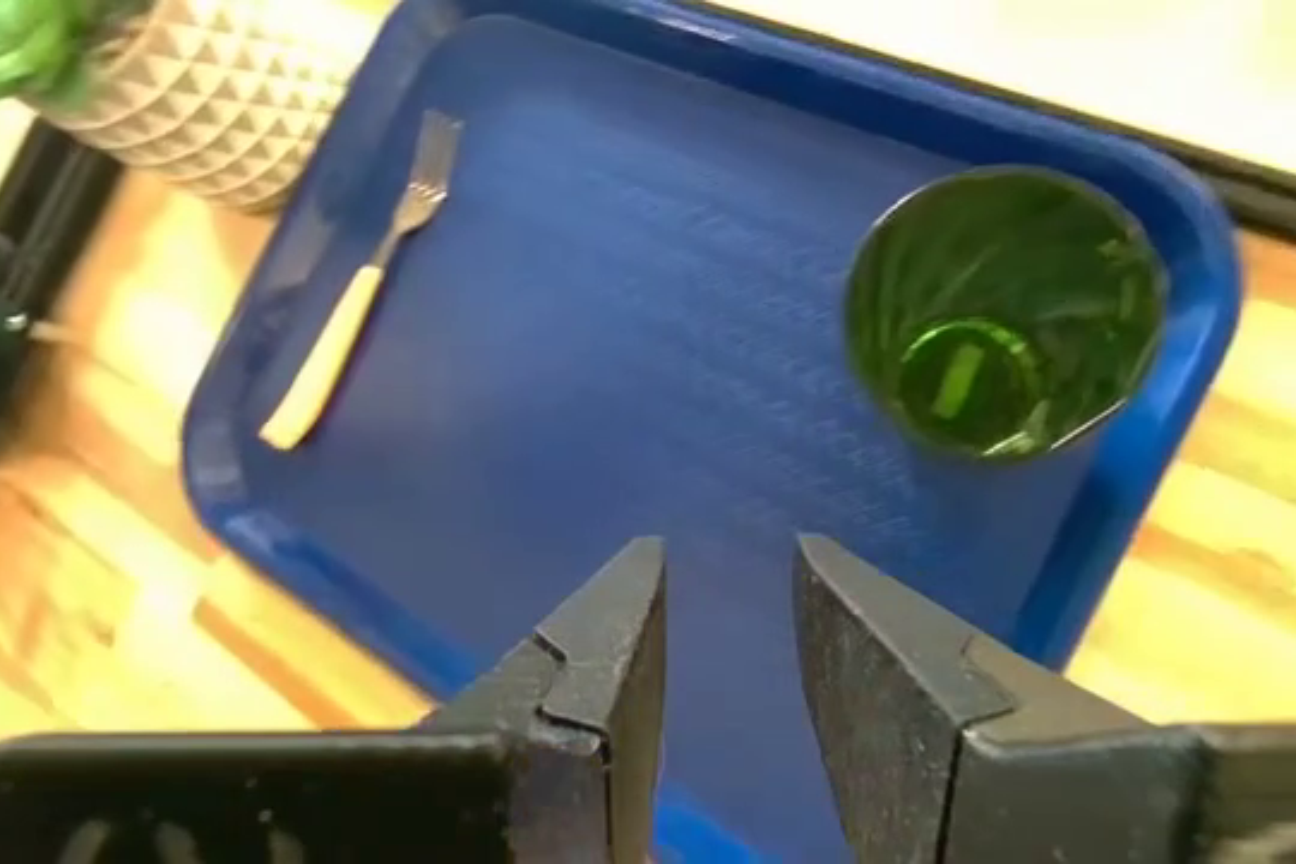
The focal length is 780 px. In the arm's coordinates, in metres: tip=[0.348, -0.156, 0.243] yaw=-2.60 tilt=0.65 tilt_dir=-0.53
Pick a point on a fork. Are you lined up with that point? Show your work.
Fork: pixel (308, 392)
Going straight down, the gripper lands at: (882, 583)
Error right in the image ≈ -0.299 m
Error up in the image ≈ 0.105 m
Image right, in the arm's axes = (cos(yaw), sin(yaw)) = (cos(-2.60), sin(-2.60)) = (-0.857, -0.516)
Image up, in the arm's axes = (-sin(yaw), cos(yaw)) = (0.516, -0.857)
Move = error right × image right + error up × image up = -0.299 × (-0.857, -0.516) + 0.105 × (0.516, -0.857) = (0.310, 0.064) m
Goal = tip + move = (0.348, -0.156) + (0.310, 0.064) = (0.658, -0.092) m
Length of the move = √(0.310² + 0.064²) = 0.317 m
Lined up (within 0.02 m)? 0.317 ≥ 0.02, so no
